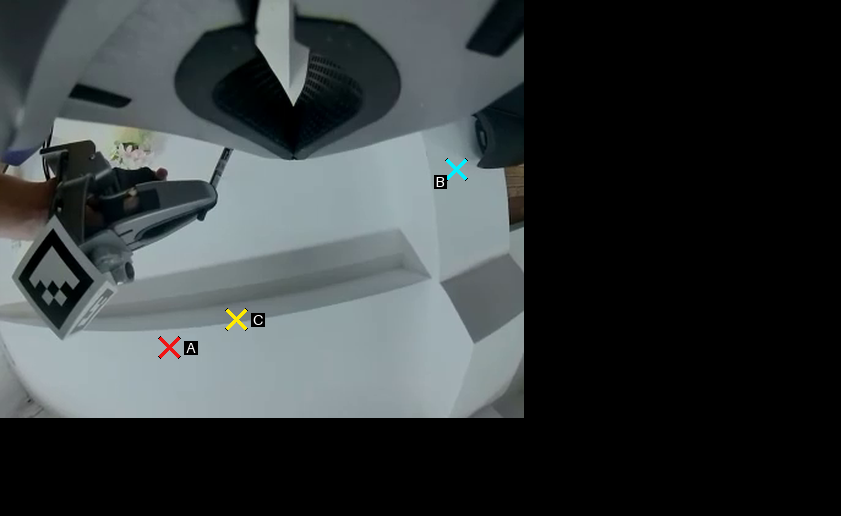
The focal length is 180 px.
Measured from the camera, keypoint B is 14.3 in away.
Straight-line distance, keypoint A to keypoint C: 10.5 in.
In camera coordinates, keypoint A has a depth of 18.5 in.
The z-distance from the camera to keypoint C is 18.1 in.
